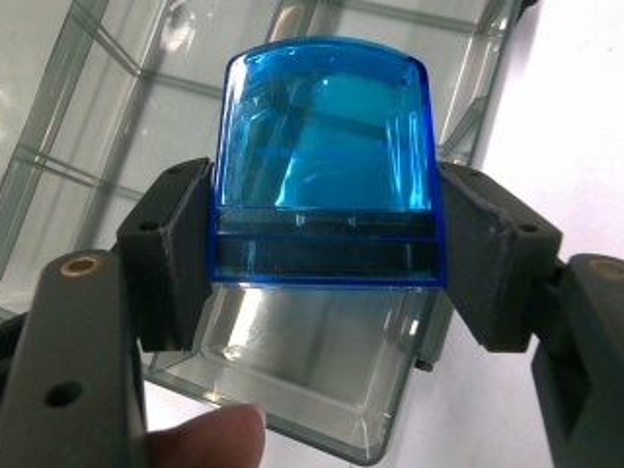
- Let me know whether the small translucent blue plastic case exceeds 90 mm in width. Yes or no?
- No
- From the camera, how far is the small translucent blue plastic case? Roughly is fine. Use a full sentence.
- The small translucent blue plastic case is at a depth of 102 mm.
